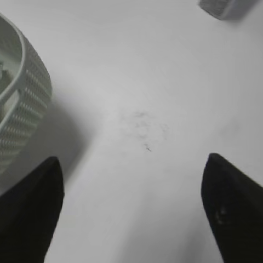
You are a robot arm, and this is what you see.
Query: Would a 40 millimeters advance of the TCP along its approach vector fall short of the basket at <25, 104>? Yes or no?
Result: Yes.
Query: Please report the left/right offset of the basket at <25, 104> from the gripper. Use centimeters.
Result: left by 7.6
